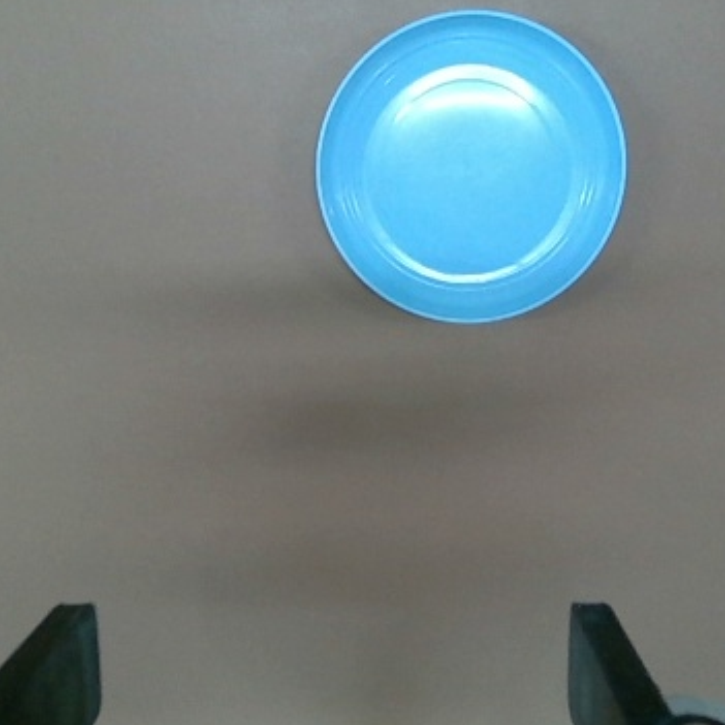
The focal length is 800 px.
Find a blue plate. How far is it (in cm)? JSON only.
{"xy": [469, 155], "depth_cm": 52.6}
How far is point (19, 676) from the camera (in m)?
0.122
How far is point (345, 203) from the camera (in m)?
0.525
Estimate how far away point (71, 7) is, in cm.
51.5
